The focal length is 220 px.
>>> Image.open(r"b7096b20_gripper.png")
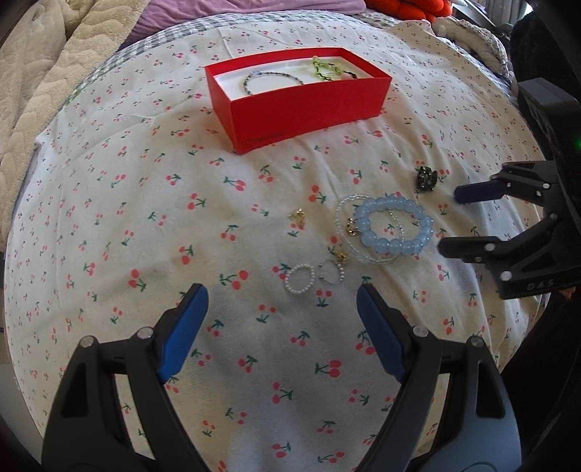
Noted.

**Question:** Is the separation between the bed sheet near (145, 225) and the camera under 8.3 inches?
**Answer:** yes

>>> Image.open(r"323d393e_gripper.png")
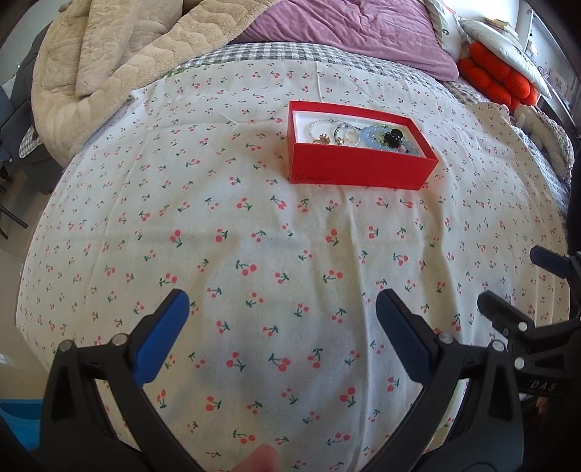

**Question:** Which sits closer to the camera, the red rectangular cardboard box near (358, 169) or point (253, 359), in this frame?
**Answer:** point (253, 359)

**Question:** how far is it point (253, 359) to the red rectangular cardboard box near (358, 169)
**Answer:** 8.3 inches

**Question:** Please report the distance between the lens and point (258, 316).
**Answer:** 6.8 inches

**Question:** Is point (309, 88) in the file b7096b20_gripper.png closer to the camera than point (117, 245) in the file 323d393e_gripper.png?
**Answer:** yes

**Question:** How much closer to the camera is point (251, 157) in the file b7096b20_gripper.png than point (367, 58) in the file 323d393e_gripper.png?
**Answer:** 9.5 inches

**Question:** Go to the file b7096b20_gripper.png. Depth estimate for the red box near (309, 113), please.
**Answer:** 7.1 inches

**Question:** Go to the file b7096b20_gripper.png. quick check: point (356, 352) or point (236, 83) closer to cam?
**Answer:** point (356, 352)

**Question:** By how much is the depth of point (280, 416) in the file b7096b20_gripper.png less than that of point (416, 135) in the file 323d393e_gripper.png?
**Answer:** 5.6 inches

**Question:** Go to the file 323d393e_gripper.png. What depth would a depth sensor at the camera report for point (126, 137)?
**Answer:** 12.3 inches

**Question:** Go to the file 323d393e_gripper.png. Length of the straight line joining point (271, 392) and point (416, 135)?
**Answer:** 13.2 inches

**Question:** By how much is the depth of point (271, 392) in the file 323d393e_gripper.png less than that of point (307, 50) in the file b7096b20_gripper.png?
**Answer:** 2.4 inches

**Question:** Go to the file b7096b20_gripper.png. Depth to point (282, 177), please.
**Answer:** 7.0 inches

